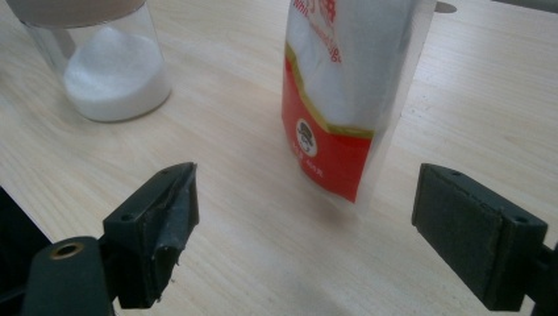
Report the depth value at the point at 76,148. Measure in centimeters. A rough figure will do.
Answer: 21 cm
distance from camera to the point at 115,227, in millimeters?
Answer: 64 mm
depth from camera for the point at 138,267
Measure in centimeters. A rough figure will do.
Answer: 7 cm
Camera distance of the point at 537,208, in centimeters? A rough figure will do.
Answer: 17 cm
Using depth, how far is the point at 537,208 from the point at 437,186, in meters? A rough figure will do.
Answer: 0.14 m
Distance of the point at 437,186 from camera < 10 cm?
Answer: yep
